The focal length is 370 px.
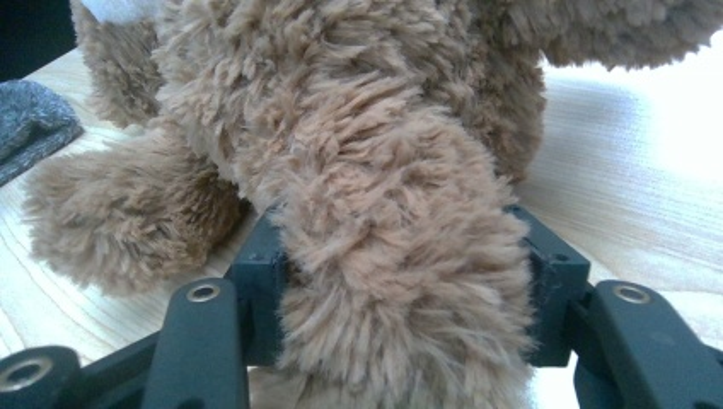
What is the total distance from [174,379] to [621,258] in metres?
0.137

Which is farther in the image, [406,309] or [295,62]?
[295,62]

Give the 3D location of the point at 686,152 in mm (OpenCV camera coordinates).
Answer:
(130, -21, 146)

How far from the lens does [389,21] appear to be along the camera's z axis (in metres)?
0.085

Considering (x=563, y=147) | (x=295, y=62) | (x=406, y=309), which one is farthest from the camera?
(x=563, y=147)

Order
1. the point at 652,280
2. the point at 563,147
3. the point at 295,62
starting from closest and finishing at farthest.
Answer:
the point at 295,62
the point at 652,280
the point at 563,147

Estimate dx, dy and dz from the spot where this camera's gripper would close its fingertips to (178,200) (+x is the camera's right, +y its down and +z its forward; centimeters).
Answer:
(-8.0, -0.8, 3.1)

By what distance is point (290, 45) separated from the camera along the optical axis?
84 millimetres

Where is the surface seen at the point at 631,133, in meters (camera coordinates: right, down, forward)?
(0.117, -0.030, 0.159)

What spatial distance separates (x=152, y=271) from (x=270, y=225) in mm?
80

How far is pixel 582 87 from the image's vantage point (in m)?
0.187

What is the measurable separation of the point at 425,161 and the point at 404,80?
0.023 m

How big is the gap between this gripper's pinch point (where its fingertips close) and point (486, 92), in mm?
55

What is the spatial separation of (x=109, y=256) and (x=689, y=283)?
0.620 ft

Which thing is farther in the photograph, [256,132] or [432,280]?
[256,132]

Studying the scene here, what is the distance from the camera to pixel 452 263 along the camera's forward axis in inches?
2.64

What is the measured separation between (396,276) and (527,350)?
0.029m

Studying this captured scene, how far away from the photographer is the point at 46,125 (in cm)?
29.6

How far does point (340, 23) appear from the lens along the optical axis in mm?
84

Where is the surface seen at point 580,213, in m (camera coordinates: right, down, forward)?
(0.083, 0.004, 0.140)

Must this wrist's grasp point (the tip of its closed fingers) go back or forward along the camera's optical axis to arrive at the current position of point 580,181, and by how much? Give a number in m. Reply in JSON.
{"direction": "forward", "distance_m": 0.037}

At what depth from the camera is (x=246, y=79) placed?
0.289ft

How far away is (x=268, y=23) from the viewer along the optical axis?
0.273 ft

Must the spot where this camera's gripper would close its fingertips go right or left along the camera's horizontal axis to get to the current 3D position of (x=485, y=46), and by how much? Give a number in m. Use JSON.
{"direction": "right", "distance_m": 0.028}

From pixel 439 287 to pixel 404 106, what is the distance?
0.041m

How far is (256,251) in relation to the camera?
7.5 centimetres

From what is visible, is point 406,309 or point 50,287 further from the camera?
point 50,287
